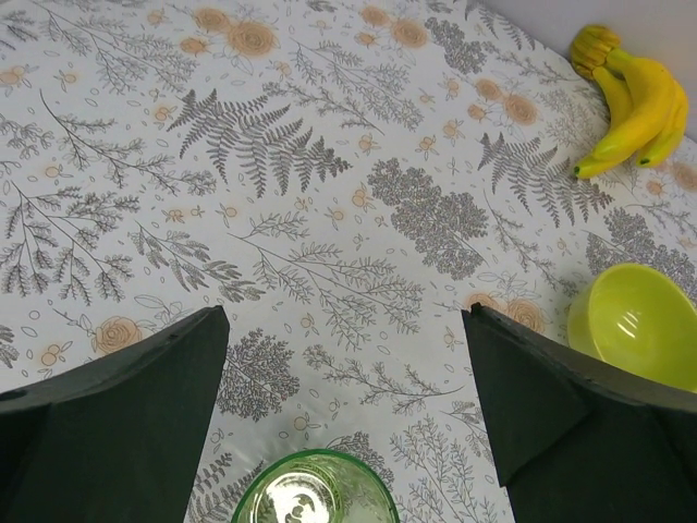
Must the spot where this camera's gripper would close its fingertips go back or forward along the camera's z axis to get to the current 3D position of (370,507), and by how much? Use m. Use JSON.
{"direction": "forward", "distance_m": 0.085}

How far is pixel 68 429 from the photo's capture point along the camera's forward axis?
7.0 centimetres

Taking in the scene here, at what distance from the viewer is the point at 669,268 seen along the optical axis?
16.83 inches

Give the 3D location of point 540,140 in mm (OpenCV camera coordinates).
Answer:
(203, -135, 448)

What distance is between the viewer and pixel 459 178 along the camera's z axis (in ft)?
1.324

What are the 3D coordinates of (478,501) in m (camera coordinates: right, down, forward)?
(0.093, 0.170, 0.304)

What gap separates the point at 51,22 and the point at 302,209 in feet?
0.884

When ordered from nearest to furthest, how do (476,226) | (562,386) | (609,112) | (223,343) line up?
(562,386) < (223,343) < (476,226) < (609,112)

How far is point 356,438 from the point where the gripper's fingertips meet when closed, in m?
0.183

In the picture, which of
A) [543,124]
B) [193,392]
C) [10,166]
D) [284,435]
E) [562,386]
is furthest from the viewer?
[543,124]

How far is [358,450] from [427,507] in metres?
0.062

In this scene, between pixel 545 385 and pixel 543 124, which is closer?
pixel 545 385

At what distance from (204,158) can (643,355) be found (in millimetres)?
400

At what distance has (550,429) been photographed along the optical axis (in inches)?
3.33

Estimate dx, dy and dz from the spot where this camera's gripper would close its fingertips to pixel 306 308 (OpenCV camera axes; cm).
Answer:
(-3.2, 1.4, 17.5)

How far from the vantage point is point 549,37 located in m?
0.502

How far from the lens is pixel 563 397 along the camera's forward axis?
78mm

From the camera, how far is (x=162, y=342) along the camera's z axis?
4.26 inches

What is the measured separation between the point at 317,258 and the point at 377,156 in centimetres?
11.8

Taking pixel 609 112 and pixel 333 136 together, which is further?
pixel 609 112

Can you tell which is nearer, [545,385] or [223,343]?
[545,385]

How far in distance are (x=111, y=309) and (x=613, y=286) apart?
38.8 cm

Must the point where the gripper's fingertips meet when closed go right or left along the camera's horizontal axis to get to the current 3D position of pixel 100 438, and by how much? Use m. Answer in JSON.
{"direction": "left", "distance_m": 0.045}

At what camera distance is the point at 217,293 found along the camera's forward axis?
1.026 ft

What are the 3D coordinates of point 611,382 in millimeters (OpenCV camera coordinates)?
(48, 21, 77)

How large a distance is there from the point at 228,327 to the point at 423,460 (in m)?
0.214

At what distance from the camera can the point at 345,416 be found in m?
0.304
